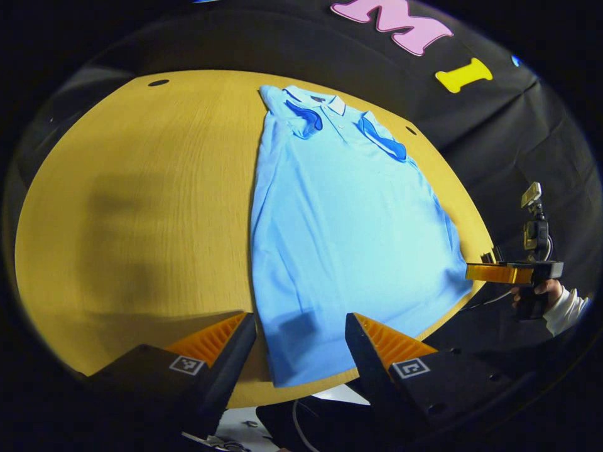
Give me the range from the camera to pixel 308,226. 21.0 cm
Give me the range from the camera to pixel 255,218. 18.8 cm
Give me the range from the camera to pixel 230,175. 20.7 cm
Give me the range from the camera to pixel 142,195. 15.4 cm
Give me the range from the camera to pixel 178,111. 23.2 cm
